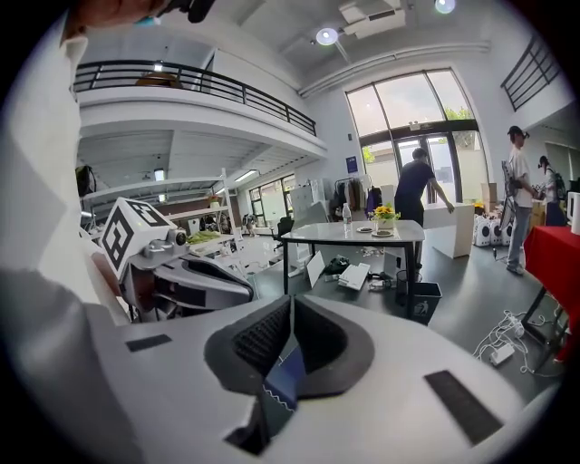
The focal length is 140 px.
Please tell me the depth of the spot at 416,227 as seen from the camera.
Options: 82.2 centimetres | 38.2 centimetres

82.2 centimetres

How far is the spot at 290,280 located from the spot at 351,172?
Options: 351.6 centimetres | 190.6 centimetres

351.6 centimetres

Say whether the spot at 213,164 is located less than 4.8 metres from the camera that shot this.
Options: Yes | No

Yes

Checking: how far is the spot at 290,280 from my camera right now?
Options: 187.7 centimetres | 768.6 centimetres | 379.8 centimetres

187.7 centimetres

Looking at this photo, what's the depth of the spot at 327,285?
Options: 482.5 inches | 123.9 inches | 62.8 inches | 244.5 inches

62.8 inches

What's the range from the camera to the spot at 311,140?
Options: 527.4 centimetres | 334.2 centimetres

334.2 centimetres

